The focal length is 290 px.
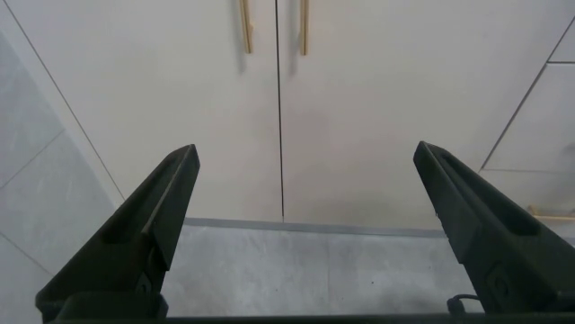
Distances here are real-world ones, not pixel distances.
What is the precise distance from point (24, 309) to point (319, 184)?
581mm

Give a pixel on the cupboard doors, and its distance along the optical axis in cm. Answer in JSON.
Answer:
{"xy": [377, 108], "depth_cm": 49.3}

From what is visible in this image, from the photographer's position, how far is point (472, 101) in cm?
47.2

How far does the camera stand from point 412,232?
81.0 cm

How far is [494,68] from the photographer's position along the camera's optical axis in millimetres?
435

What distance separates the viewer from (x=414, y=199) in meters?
0.644

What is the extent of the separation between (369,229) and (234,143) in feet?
1.537

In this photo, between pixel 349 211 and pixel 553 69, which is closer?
pixel 553 69

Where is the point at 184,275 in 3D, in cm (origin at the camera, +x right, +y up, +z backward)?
(-25.8, -28.3, -74.3)

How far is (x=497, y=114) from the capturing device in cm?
48.8

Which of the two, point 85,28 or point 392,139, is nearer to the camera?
point 85,28

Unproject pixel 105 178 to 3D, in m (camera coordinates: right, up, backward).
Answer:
(-0.412, -0.031, -0.664)

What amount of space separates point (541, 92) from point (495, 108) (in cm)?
6.4

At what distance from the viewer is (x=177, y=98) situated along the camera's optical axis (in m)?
0.505

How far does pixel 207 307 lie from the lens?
0.688 m

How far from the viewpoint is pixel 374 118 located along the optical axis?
507 millimetres

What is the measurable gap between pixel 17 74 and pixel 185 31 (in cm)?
30.2
